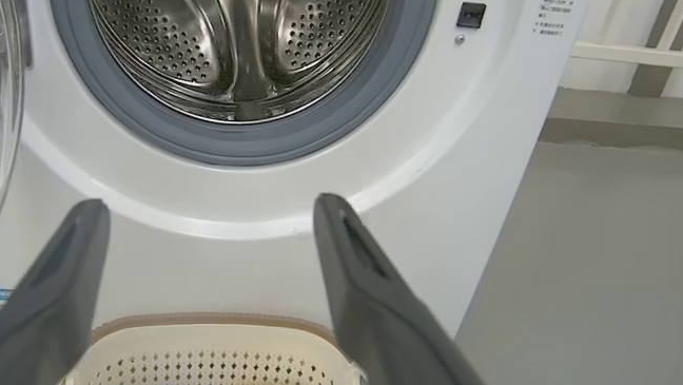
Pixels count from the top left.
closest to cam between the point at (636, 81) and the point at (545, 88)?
point at (545, 88)
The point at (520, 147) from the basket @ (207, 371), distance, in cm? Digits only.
38.3
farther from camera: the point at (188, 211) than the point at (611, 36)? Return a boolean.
false
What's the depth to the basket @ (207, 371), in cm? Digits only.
55.7
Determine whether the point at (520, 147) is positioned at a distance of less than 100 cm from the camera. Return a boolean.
true
